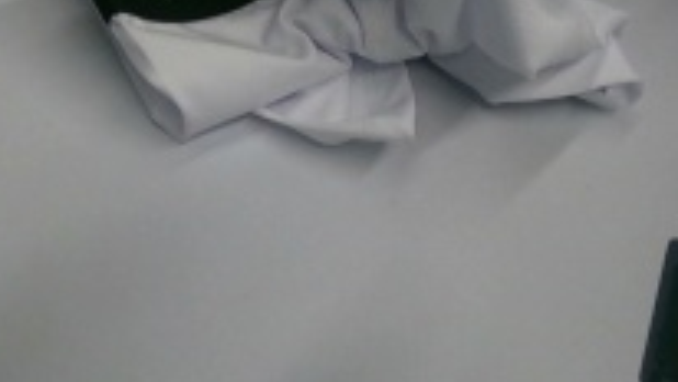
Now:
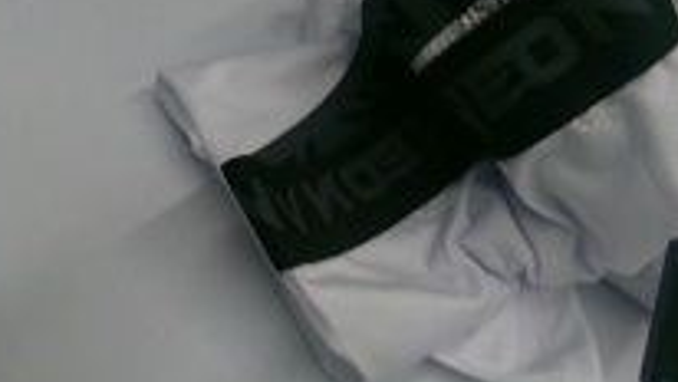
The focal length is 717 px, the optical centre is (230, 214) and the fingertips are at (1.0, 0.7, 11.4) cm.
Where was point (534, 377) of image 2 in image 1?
[351, 123]
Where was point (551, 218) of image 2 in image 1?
out of view
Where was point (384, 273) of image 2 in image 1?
[217, 38]
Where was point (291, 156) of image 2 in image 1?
out of view
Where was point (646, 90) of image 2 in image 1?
out of view
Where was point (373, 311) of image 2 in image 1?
[196, 55]
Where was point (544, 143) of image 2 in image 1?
out of view
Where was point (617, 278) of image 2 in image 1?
[441, 59]
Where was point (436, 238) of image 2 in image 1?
[272, 17]
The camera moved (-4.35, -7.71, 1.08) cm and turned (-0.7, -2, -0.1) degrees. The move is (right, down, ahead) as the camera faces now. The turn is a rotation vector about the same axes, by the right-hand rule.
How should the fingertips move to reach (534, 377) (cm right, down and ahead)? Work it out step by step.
In image 1: (351, 123)
Lens distortion: small
Corrected for the turn = (351, 123) rotated by (0.7, 2, 0.1) degrees = (377, 114)
Shift in y = 114 − 377 = -263 px
Pixels from centre = 114 − 214 = -100 px
Depth = (focal length × move down − pixels from centre × move ahead) ÷ shift = (717 × (-7.71) − (-100) × 1.08) ÷ (-263) = (-5528.07 − (-108)) ÷ (-263) = -5420.07 ÷ (-263) = 20.6 cm
Right of the camera = (x − centre x) × depth ÷ focal length = (534 − 230) × 20.6 ÷ 717 = 8.7 cm
Down from the camera = (y − centre y) × depth ÷ focal length = (377 − 214) × 20.6 ÷ 717 = 4.7 cm
Offset = (right, down, depth) − fingertips = (8.7, 4.7, 20.6) − (1.0, 0.7, 11.4) = (7.7, 4.0, 9.2) cm
Is that point where the fingertips would close? no
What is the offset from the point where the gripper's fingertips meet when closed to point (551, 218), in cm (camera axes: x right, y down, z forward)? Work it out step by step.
In image 1: out of view, so can't triangulate
Depth by eye ≈ 21.3 cm
Right of the camera = (x − centre x) × depth ÷ focal length = (551 − 230) × 21.3 ÷ 717 = 9.5 cm
Down from the camera = (y − centre y) × depth ÷ focal length = (218 − 214) × 21.3 ÷ 717 = 0.1 cm
Offset = (right, down, depth) − fingertips = (9.5, 0.1, 21.3) − (1.0, 0.7, 11.4) = (8.5, -0.6, 9.9) cm
Is that point where the fingertips would close? no
